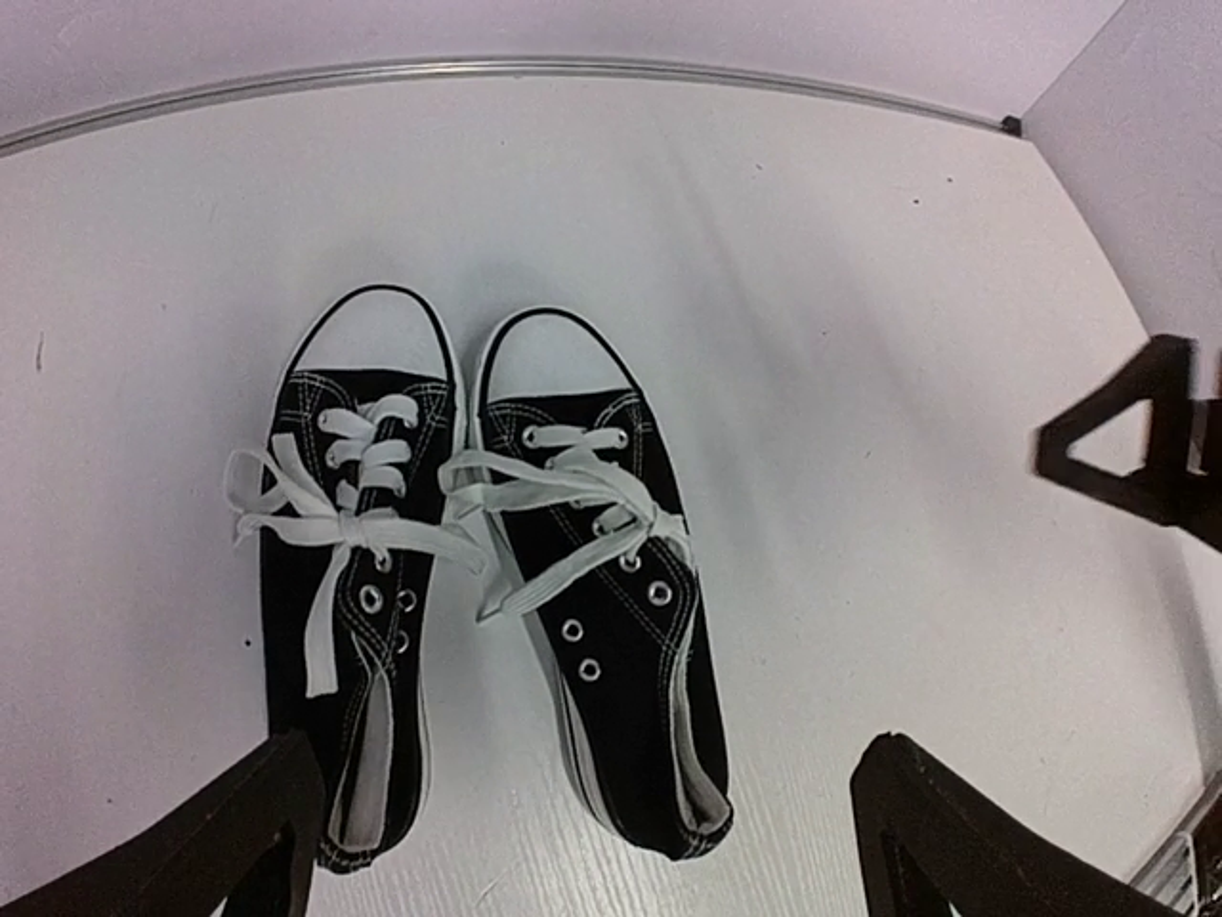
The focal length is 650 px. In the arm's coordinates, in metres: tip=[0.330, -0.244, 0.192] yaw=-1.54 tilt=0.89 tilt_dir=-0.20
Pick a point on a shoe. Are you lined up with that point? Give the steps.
Shoe: at (575, 488)
Where the gripper would land, going straight down: (479, 735)
Gap right in the image ≈ 0.025 m
Gap up in the image ≈ 0.093 m
Image right, in the arm's axes = (cos(yaw), sin(yaw)) = (cos(-1.54), sin(-1.54)) = (0.031, -1.000)
Image up, in the arm's axes = (-sin(yaw), cos(yaw)) = (1.000, 0.031)
Move = gap right · image right + gap up · image up = 0.025 · (0.031, -1.000) + 0.093 · (1.000, 0.031) = (0.094, -0.022) m
New position = tip + move = (0.330, -0.244) + (0.094, -0.022) = (0.424, -0.266) m
Distance to move = √(0.094² + (-0.022)²) = 0.097 m
Lined up (within 0.02 m)? 0.097 ≥ 0.02, so no
